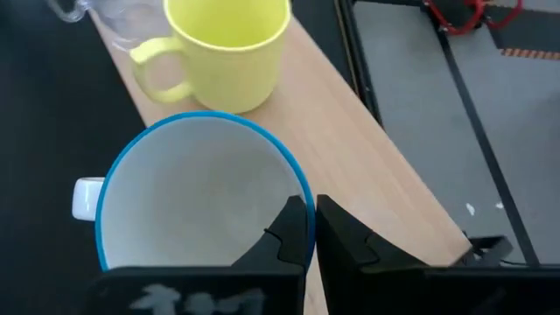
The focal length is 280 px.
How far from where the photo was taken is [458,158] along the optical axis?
147.4 centimetres

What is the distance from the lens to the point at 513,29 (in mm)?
1952

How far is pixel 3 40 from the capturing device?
16.58 inches

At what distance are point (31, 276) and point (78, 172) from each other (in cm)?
12.4

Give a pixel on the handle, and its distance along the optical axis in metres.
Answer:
(86, 197), 0.131 metres

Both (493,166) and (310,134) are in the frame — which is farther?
(493,166)

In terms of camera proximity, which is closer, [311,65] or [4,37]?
[311,65]

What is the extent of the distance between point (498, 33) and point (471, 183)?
3.947 feet

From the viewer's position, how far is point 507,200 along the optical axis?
4.641 feet

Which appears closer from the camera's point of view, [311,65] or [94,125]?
[311,65]

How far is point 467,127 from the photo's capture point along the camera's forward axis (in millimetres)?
1573

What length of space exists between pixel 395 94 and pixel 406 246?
1.505m

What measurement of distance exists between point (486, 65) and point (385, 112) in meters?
0.888

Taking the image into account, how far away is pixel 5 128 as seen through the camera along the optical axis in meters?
0.371

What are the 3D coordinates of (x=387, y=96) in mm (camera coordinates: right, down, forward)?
(581, -342, 1571)

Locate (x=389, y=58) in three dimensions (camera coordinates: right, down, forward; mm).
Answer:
(646, -603, 1702)

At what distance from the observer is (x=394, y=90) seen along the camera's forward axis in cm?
159.8

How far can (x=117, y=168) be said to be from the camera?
11.4cm
